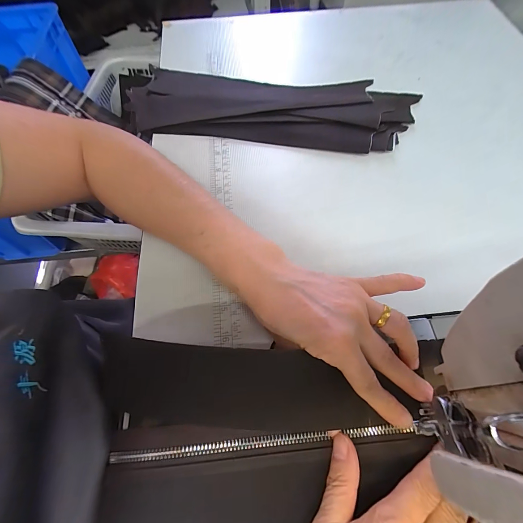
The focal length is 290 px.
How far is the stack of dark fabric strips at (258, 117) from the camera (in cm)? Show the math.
Endpoints: (129, 103), (414, 120)
Real size ≈ 35.2 cm
Size in the image = √((414 − 129)² + (120 − 103)²) = 286 px
Distance = focal length × real size / size in the image = 290 × 35.2 / 286 = 35.7 cm
